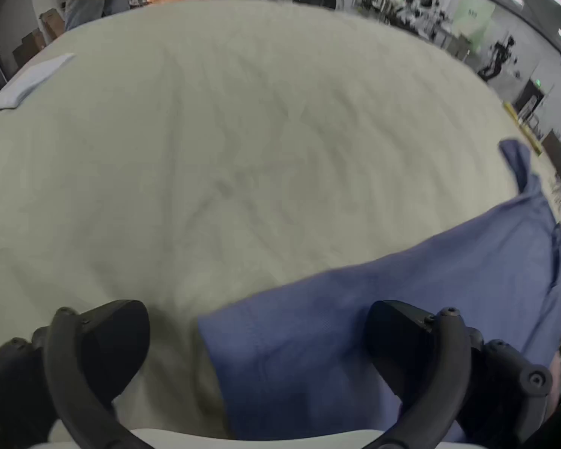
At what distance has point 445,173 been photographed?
0.538 ft

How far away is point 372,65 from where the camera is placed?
24.1cm

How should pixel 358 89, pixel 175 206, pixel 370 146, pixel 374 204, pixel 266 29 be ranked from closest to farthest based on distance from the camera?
pixel 175 206
pixel 374 204
pixel 370 146
pixel 358 89
pixel 266 29

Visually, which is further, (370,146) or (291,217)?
(370,146)

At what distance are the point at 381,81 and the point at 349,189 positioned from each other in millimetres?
203

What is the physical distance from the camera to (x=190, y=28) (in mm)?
224

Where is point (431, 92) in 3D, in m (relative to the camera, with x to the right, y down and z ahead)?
(0.256, -0.204, 0.249)

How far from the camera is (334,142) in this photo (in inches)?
5.81

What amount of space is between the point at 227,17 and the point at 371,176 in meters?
0.411

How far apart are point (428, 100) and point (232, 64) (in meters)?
0.279

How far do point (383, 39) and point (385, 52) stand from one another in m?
0.150

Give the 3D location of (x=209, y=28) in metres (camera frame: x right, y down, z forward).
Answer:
(-0.106, -0.307, 0.226)

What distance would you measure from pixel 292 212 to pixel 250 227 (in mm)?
26

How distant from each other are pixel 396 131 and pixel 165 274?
21.6cm

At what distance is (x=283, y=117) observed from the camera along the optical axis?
150 millimetres

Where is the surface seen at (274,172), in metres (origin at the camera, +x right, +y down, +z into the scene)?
(-0.003, -0.031, 0.126)

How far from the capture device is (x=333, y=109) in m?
0.166

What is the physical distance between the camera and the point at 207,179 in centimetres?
11.6

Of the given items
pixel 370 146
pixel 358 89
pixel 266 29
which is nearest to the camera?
pixel 370 146

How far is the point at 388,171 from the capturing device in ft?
0.480

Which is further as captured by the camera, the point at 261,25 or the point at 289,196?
the point at 261,25

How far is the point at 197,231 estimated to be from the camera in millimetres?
104

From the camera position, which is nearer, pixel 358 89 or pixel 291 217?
pixel 291 217
